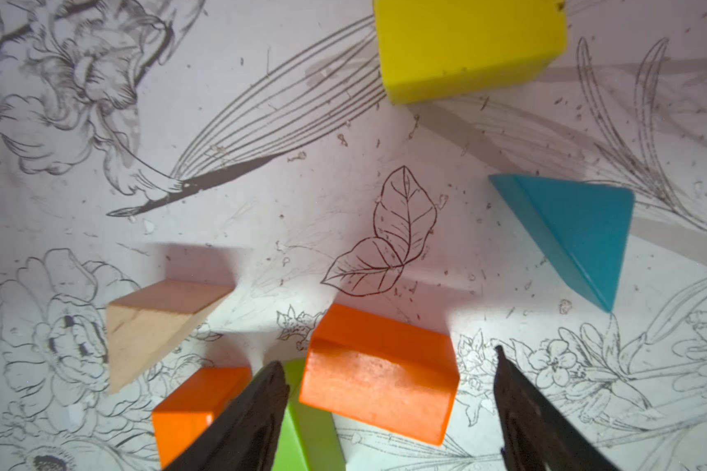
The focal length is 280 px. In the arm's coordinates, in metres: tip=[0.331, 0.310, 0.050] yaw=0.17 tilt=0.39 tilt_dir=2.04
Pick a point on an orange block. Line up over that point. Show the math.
Orange block: at (381, 375)
Going straight down, the gripper lands at: (393, 356)
Error right in the image ~ -0.004 m
Error up in the image ~ -0.007 m
Image right, in the arm's axes = (cos(yaw), sin(yaw)) = (cos(0.17), sin(0.17)) = (0.986, 0.169)
Image up, in the arm's axes = (-sin(yaw), cos(yaw)) = (-0.169, 0.986)
Move = error right * image right + error up * image up = -0.004 * (0.986, 0.169) + (-0.007) * (-0.169, 0.986) = (-0.003, -0.008) m
Target = tip + move = (0.331, 0.310) + (-0.003, -0.008) = (0.328, 0.302) m
Distance to move = sqrt((-0.003)**2 + (-0.008)**2) = 0.009 m
Already lined up (within 0.02 m)? 0.009 < 0.02, so yes
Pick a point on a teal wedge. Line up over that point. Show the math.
Teal wedge: at (572, 229)
Going straight down, the gripper lands at: (393, 356)
Error right in the image ~ 0.062 m
Error up in the image ~ 0.047 m
Image right, in the arm's axes = (cos(yaw), sin(yaw)) = (cos(0.17), sin(0.17)) = (0.986, 0.169)
Image up, in the arm's axes = (-sin(yaw), cos(yaw)) = (-0.169, 0.986)
Move = error right * image right + error up * image up = 0.062 * (0.986, 0.169) + 0.047 * (-0.169, 0.986) = (0.053, 0.057) m
Target = tip + move = (0.331, 0.310) + (0.053, 0.057) = (0.384, 0.367) m
Distance to move = sqrt(0.053**2 + 0.057**2) = 0.078 m
Already lined up (within 0.02 m)? 0.078 >= 0.02, so no
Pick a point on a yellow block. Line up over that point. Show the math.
Yellow block: at (465, 34)
Going straight down, the gripper lands at: (393, 356)
Error right in the image ~ 0.024 m
Error up in the image ~ 0.108 m
Image right, in the arm's axes = (cos(yaw), sin(yaw)) = (cos(0.17), sin(0.17)) = (0.986, 0.169)
Image up, in the arm's axes = (-sin(yaw), cos(yaw)) = (-0.169, 0.986)
Move = error right * image right + error up * image up = 0.024 * (0.986, 0.169) + 0.108 * (-0.169, 0.986) = (0.005, 0.111) m
Target = tip + move = (0.331, 0.310) + (0.005, 0.111) = (0.336, 0.421) m
Distance to move = sqrt(0.005**2 + 0.111**2) = 0.111 m
Already lined up (within 0.02 m)? 0.111 >= 0.02, so no
